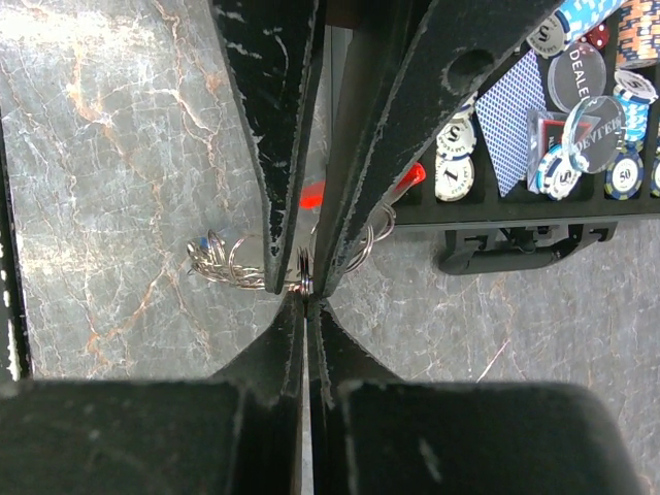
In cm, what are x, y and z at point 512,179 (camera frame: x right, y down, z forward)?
(13.9, -5.2, 34.7)

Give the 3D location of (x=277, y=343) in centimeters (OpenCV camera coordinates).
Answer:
(-1.1, 2.1, 9.7)

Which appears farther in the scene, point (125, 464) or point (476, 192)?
point (476, 192)

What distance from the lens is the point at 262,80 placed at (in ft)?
0.264

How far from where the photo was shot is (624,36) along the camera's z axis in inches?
13.64

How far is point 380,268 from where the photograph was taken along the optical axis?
0.382 m

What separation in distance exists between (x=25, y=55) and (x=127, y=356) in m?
0.216

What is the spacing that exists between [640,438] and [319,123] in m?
0.525

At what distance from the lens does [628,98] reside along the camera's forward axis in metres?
0.353

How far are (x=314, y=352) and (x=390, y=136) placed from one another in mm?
47

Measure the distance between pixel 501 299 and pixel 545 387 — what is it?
0.421 metres

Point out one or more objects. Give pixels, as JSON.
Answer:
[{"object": "keyring", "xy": [302, 270]}]

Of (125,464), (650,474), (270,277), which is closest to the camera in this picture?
(125,464)

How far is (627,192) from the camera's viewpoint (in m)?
0.377

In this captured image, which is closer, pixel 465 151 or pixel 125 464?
pixel 125 464

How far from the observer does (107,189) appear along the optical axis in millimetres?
303

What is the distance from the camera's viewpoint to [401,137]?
0.091 meters

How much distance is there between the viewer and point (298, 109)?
0.282 feet
